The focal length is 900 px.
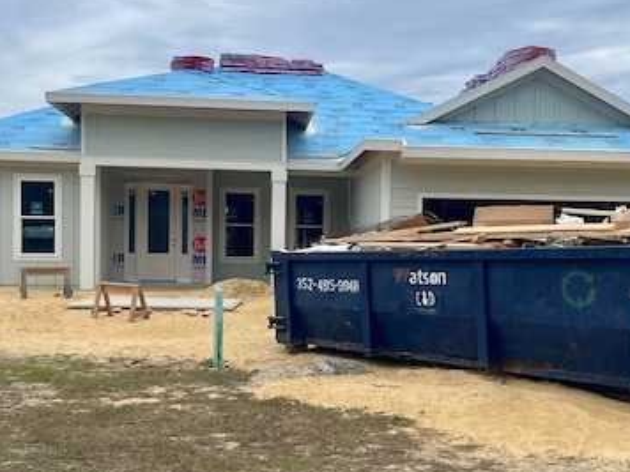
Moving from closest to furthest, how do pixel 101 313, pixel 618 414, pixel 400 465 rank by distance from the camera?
pixel 400 465 < pixel 618 414 < pixel 101 313

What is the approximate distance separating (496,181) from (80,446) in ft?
42.1

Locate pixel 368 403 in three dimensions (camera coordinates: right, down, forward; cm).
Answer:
(49, 153, 807)

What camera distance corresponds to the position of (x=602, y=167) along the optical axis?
17612 millimetres

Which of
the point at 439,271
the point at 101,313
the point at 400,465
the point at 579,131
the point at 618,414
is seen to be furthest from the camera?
the point at 579,131

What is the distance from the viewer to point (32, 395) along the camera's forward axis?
28.3 ft

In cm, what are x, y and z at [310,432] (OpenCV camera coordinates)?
(-3, 155, 703)

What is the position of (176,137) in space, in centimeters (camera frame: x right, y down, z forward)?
(-285, -203, 1855)

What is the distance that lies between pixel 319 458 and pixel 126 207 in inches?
605

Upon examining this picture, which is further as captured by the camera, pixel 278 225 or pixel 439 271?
pixel 278 225

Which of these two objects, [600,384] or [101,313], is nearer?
[600,384]

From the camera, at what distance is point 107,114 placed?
18346mm

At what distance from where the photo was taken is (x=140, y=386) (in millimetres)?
9162

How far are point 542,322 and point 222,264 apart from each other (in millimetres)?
13783

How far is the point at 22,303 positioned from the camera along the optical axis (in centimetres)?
1611

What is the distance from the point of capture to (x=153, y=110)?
1828cm

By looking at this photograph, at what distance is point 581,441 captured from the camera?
6647 millimetres

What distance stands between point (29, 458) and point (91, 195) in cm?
1268

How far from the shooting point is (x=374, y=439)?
682 cm

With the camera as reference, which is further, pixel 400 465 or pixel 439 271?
pixel 439 271

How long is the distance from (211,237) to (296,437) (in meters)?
14.4

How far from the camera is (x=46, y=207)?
63.1 ft

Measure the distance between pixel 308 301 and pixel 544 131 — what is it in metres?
9.52
